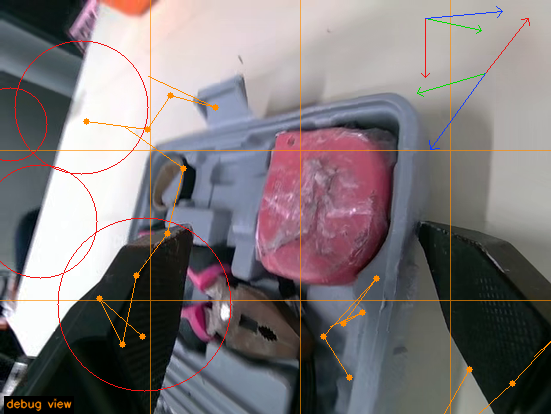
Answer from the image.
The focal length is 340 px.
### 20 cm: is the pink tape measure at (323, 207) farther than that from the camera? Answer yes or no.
no

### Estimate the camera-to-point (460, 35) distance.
11.2 cm

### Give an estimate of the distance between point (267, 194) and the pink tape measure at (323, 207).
2.9 cm

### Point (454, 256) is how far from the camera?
8.3 cm

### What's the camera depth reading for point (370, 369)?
9.7 cm

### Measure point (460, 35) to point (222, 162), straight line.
12.9 cm

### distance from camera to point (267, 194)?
13.7 cm

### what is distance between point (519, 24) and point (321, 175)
7.5 cm

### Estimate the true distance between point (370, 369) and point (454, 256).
4.1 cm

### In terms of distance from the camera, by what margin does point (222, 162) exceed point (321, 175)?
7.7 cm

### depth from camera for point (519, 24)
10.2 cm

